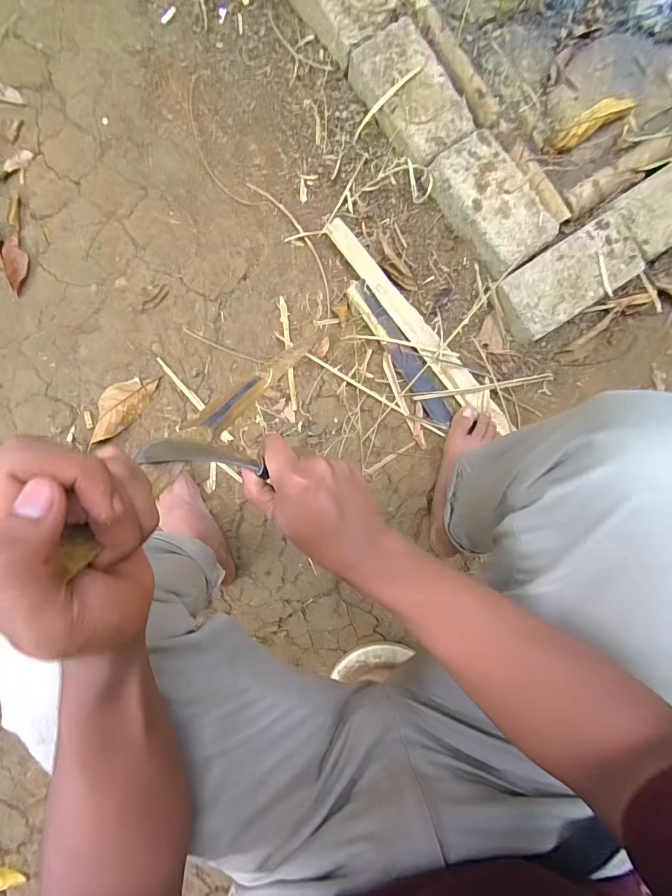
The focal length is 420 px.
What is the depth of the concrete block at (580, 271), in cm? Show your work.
Endpoints: (504, 320), (633, 240)
True span: about 24.3 cm
Apparent span = sqrt((633 - 504)^2 + (320 - 240)^2) = 152 px
Depth = focal length * true span / apparent span = 420 * 24.3 / 152 = 67.1 cm
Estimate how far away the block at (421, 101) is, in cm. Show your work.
Endpoints: (370, 38), (447, 149)
True span: about 21.8 cm
Apparent span = sqrt((447 - 370)^2 + (149 - 38)^2) = 135 px
Depth = focal length * true span / apparent span = 420 * 21.8 / 135 = 67.8 cm
